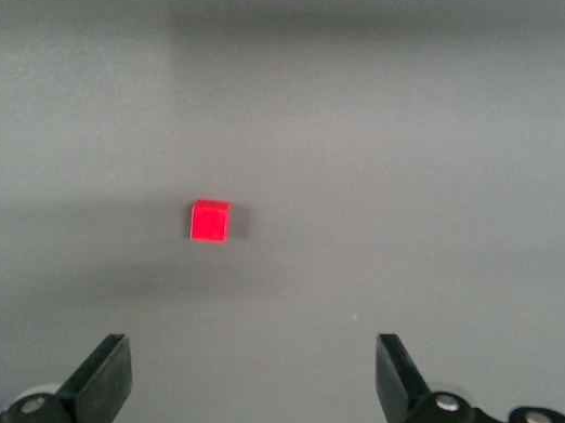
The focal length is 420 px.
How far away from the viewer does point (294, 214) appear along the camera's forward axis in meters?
0.470

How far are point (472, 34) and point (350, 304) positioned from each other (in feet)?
1.067

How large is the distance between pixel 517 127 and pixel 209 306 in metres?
0.401

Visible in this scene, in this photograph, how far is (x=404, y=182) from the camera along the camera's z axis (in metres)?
0.469

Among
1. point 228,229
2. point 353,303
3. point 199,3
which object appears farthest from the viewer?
point 353,303

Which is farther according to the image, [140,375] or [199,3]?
[140,375]

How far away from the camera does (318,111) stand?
445 millimetres

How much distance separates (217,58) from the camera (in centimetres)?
42.6

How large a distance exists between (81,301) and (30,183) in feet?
0.475

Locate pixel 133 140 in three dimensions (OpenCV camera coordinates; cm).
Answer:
(-15.8, -7.6, 43.9)

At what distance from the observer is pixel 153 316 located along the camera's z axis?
489mm

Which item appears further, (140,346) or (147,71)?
(140,346)

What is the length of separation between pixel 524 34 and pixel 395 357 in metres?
0.444

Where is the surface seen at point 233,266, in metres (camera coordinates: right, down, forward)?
(-0.057, 0.063, 0.480)

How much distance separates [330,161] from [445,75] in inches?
5.96

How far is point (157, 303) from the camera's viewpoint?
485mm

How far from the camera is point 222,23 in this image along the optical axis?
1.370 ft

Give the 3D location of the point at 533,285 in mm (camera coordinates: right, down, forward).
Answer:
(301, 88, 509)

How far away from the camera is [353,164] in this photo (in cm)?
46.1

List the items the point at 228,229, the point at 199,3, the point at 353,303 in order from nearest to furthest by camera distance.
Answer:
1. the point at 199,3
2. the point at 228,229
3. the point at 353,303

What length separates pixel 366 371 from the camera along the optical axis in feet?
1.716

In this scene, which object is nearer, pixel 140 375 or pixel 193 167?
pixel 193 167

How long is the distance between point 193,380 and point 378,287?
25.1 centimetres
